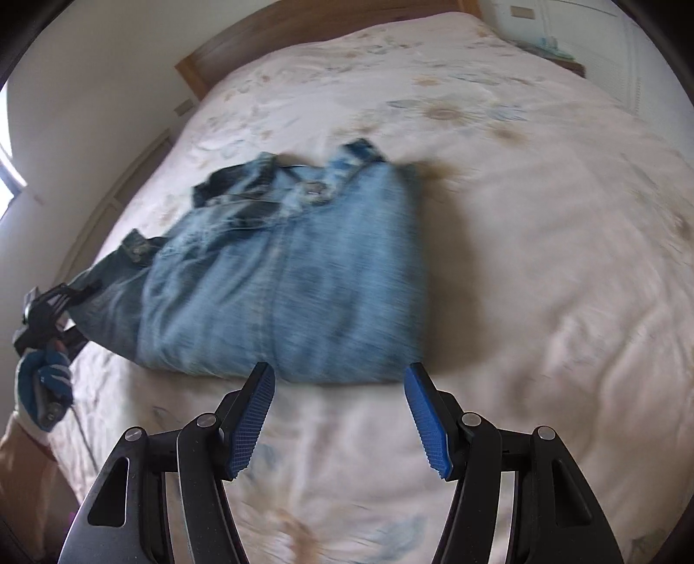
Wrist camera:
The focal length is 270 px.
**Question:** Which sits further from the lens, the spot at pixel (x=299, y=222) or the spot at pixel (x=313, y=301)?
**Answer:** the spot at pixel (x=299, y=222)

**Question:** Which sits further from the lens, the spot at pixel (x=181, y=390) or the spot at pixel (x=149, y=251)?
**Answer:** the spot at pixel (x=149, y=251)

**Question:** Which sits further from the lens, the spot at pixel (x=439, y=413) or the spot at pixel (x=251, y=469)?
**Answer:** the spot at pixel (x=251, y=469)

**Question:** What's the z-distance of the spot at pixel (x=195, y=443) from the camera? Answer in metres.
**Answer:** 0.060 m

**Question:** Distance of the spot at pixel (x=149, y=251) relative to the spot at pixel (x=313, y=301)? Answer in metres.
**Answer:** 0.365 m

